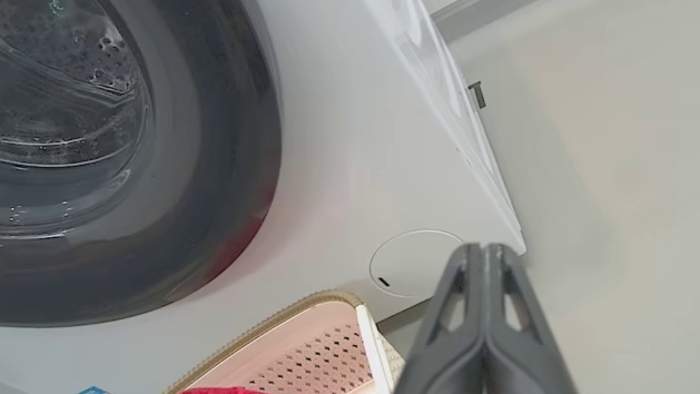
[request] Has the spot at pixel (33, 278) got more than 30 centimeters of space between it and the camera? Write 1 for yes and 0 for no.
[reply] 1
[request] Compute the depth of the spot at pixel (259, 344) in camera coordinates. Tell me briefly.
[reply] I'd estimate 57.8 centimeters.
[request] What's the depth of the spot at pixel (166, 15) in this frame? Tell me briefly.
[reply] Roughly 39.8 centimeters.
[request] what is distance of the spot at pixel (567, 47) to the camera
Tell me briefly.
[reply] Close to 88.1 centimeters.
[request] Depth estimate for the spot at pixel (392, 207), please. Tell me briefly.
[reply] The camera is 53.6 centimeters from the spot at pixel (392, 207).
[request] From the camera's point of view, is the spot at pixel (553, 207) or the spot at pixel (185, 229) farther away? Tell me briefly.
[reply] Probably the spot at pixel (553, 207).
